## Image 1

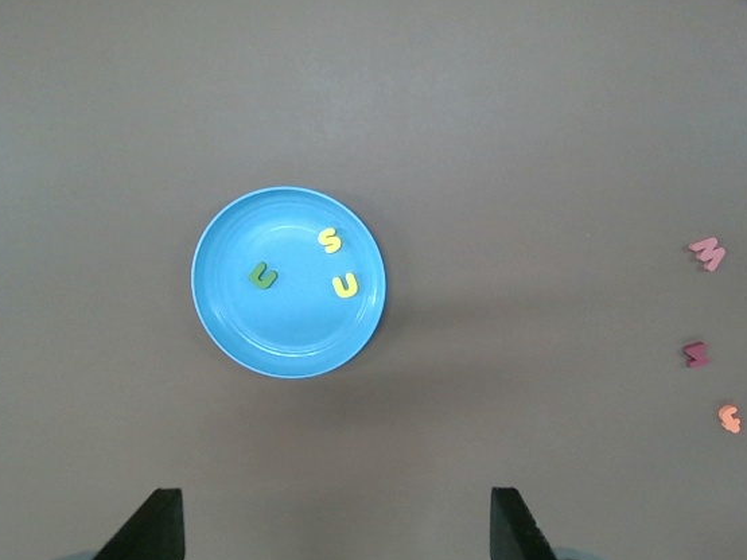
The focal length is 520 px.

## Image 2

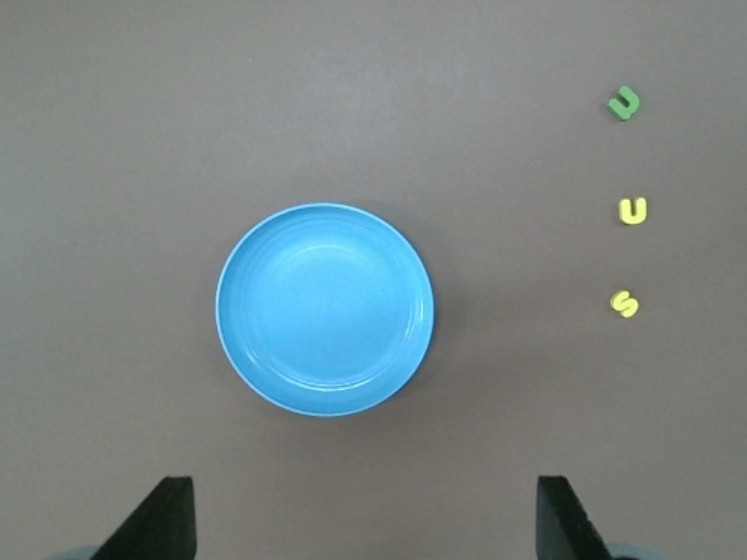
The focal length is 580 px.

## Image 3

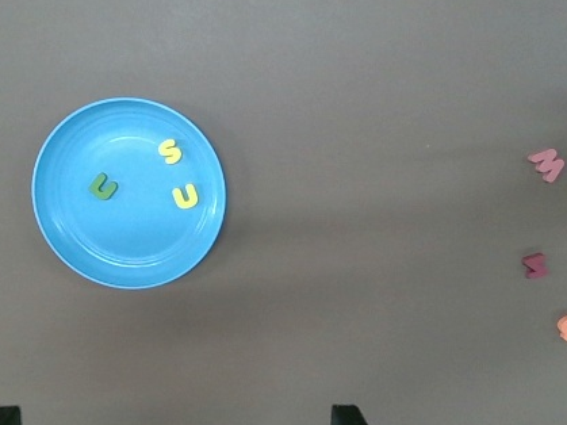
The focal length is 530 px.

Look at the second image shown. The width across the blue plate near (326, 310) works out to 199mm.
